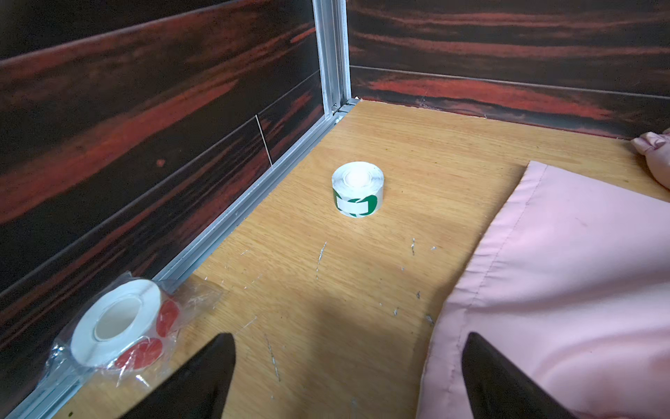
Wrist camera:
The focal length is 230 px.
Does the tape roll at (x=357, y=176) measure less than 20 millimeters from side to side? no
What's the camera depth reading for the tape roll at (x=357, y=176)? approx. 245 millimeters
